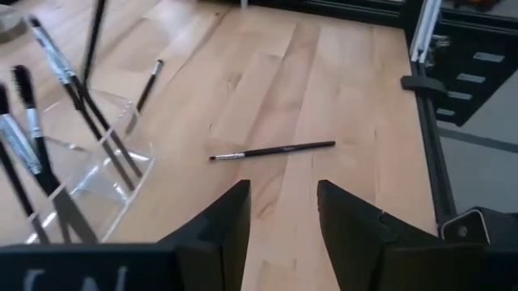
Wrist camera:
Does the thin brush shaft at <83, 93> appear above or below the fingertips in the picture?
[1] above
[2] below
[1]

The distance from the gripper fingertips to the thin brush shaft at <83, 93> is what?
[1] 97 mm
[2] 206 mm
[2]

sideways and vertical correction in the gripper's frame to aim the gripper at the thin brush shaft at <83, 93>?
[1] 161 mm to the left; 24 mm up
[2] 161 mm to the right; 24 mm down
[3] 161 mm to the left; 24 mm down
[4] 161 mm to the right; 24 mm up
[1]

